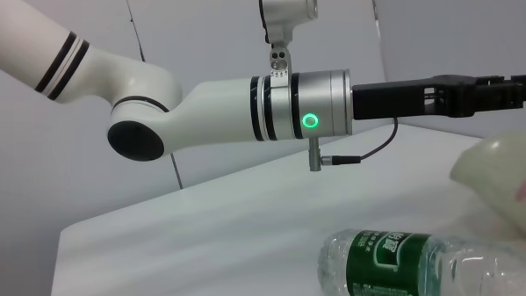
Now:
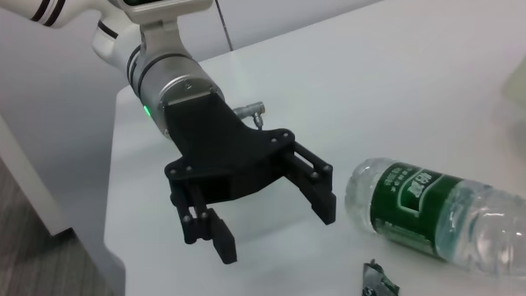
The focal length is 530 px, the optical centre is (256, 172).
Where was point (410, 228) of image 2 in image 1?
[390, 285]
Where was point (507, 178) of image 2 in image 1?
hidden
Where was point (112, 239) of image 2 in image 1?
out of view
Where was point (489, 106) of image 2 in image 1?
[438, 205]
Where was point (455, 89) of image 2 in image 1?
[402, 196]
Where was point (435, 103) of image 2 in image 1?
[387, 207]
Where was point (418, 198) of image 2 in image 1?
[394, 253]
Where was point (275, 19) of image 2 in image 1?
[224, 161]
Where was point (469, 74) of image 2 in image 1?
[412, 185]
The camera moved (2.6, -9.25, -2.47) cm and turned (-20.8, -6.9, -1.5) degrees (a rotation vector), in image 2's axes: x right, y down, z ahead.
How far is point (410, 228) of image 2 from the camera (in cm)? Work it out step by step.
Same point in image 1: (390, 285)
Lens distortion: small
With the camera's turn undone = (390, 285) rotated by (20.8, 6.9, 1.5) degrees = (458, 95)
Disparity in y = 95 − 228 = -133 px
Pixels from centre = 95 − 172 = -77 px
Depth = (focal length × move down − pixels from centre × move ahead) / disparity = (530 × (-9.25) − (-77) × (-2.47)) / (-133) = (-4902.5 − 190.19) / (-133) = -5092.69 / (-133) = 38.3 cm
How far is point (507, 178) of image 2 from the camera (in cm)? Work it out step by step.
Same point in image 1: hidden, so can't triangulate
Estimated depth ≈ 45.3 cm
